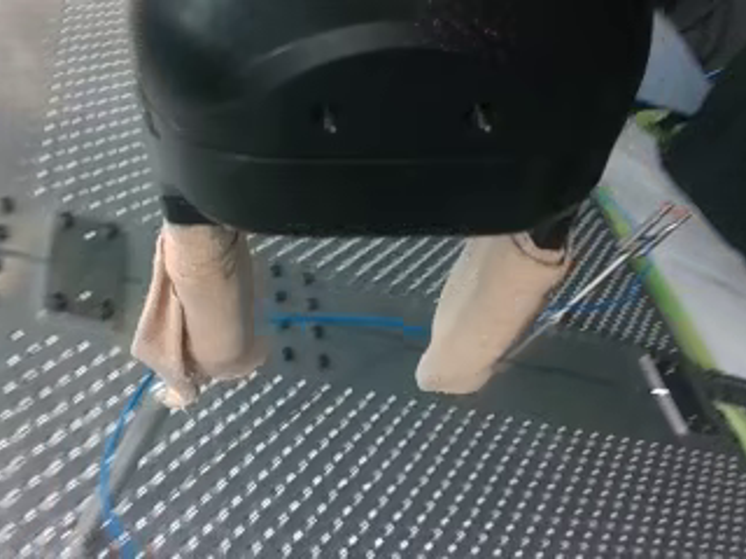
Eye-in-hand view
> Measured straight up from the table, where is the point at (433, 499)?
About 0 centimeters
